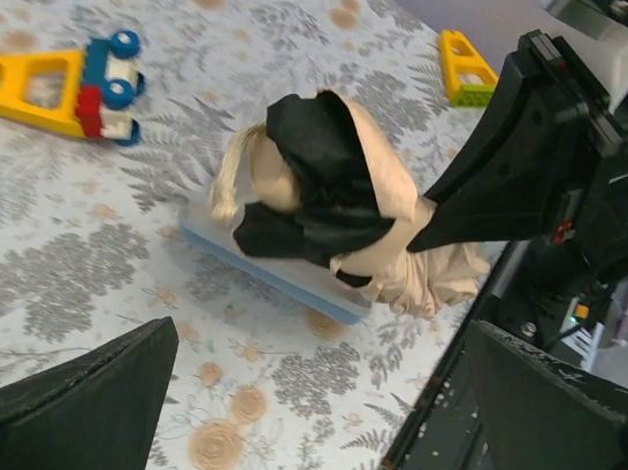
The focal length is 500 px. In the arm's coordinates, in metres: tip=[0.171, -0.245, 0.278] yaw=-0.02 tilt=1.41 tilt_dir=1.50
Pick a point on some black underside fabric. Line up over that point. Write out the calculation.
Black underside fabric: pixel (338, 224)
Spot straight below the gripper: (215, 466)
Offset right in the picture: about 0.026 m
Offset up in the picture: about 0.084 m
Picture right, in the arm's axes = (cos(yaw), sin(yaw)) = (cos(-0.02), sin(-0.02)) = (1.000, -0.020)
Picture up, in the arm's axes = (-sin(yaw), cos(yaw)) = (0.020, 1.000)
Move = offset right * picture right + offset up * picture up = 0.026 * (1.000, -0.020) + 0.084 * (0.020, 1.000) = (0.028, 0.083) m
Goal = tip + move = (0.171, -0.245) + (0.028, 0.083) = (0.199, -0.162) m
Length of the move = sqrt(0.028^2 + 0.083^2) = 0.088 m
Lined up to begin with (within 0.02 m)? 0.088 >= 0.02, so no
